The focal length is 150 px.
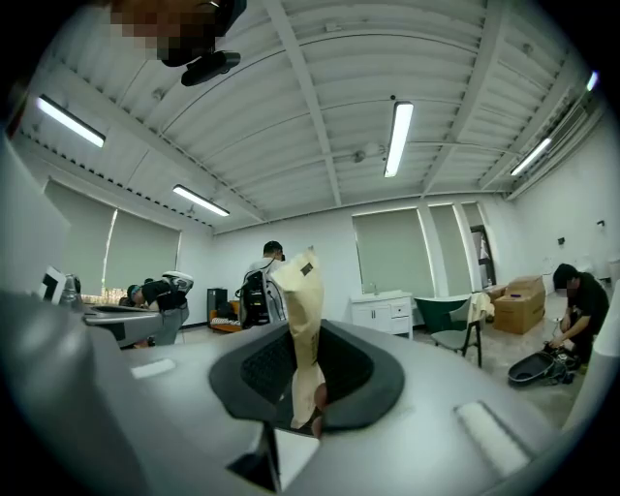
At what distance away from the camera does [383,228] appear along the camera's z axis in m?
2.876

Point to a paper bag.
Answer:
(301, 291)

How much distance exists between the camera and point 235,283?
3.439 m

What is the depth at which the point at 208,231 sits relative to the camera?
378.8 centimetres

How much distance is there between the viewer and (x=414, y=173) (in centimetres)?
220.7

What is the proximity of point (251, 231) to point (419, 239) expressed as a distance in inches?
155.63

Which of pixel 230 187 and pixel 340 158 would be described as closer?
pixel 340 158

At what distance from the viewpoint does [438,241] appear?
96.94 inches

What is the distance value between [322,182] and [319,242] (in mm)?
1225

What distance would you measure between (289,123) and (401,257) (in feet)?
9.597

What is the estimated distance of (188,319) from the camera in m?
2.768

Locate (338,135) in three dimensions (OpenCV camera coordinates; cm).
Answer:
(35.2, -142.3, 155.8)

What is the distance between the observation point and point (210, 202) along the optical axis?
2198mm

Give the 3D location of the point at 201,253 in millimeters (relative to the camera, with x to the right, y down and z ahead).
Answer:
(-2994, 136, 3515)

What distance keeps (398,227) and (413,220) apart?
0.385 meters

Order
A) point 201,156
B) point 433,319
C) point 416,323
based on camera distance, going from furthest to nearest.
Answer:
point 416,323, point 433,319, point 201,156

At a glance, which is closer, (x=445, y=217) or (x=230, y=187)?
(x=230, y=187)

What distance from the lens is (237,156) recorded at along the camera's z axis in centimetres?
173.5
